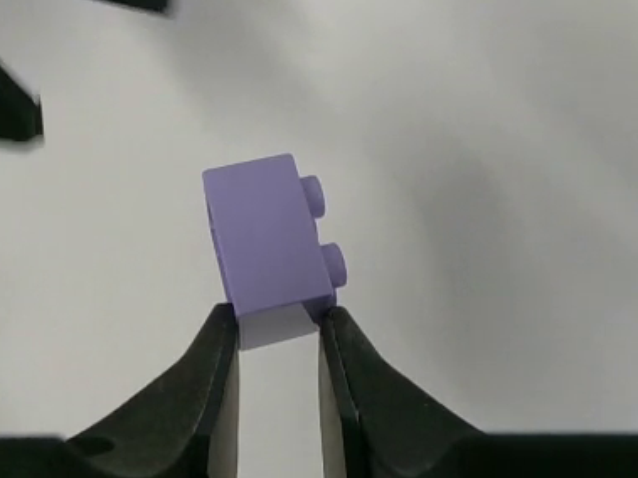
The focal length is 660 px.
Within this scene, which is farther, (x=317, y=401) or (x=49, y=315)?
(x=49, y=315)

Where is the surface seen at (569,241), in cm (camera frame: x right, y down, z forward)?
(10.4, 0.1, 27.9)

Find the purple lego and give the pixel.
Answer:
(265,233)

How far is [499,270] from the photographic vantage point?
293 mm

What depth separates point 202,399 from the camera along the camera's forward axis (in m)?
0.091

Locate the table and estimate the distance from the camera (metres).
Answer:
(549, 63), 0.283 metres

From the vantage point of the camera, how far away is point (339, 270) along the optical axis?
138 millimetres

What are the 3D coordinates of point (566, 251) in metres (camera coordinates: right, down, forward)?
(0.103, 0.005, 0.279)

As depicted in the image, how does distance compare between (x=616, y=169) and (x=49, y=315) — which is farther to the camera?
(x=49, y=315)

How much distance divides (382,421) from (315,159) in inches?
10.29

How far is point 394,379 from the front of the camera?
0.328 ft

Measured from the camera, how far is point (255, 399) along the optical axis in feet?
1.161

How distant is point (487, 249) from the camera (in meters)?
0.295

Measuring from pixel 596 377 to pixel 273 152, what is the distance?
18.7cm

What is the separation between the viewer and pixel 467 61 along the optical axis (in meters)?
0.300

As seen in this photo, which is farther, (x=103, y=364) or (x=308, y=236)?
(x=103, y=364)

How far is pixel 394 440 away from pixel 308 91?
28.2 centimetres

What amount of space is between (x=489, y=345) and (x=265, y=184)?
187 millimetres

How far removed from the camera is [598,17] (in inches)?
10.77
